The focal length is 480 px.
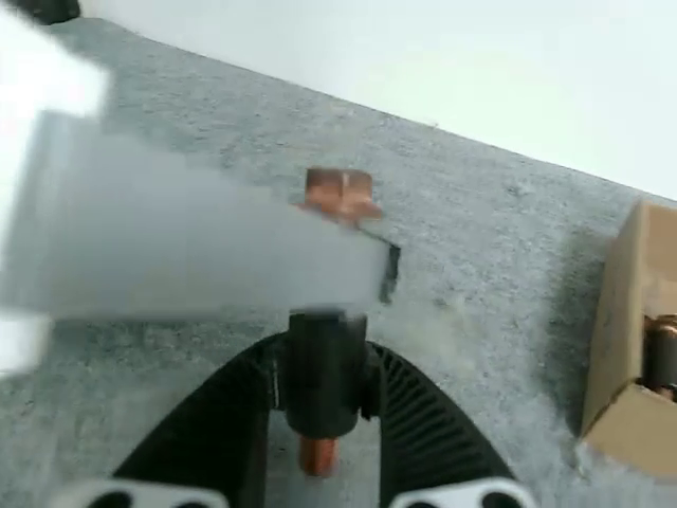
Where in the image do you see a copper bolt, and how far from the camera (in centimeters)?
(339, 192), 9.6 centimeters

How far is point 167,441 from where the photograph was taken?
0.083m

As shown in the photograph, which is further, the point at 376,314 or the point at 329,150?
the point at 329,150

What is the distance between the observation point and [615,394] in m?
0.198

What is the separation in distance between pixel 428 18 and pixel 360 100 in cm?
10.6

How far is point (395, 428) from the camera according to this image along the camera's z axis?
0.093 meters

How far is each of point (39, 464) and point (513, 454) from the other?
0.663ft

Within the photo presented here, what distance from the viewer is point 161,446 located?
8.2 cm

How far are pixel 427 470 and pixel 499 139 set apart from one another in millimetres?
407

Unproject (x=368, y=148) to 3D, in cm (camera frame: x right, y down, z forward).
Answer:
(1.6, -10.1, 45.6)

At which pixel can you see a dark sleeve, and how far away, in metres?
(323, 349), 0.110 metres

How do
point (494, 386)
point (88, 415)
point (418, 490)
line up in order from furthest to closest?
point (494, 386), point (88, 415), point (418, 490)

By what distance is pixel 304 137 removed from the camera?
0.467 meters

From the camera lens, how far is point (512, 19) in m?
0.389

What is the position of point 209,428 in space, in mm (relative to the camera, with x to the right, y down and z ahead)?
(-26, 32, 89)

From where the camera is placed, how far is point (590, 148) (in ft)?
1.342

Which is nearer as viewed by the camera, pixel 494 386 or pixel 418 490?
pixel 418 490

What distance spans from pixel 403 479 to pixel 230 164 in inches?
14.36

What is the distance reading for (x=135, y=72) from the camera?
1.871ft
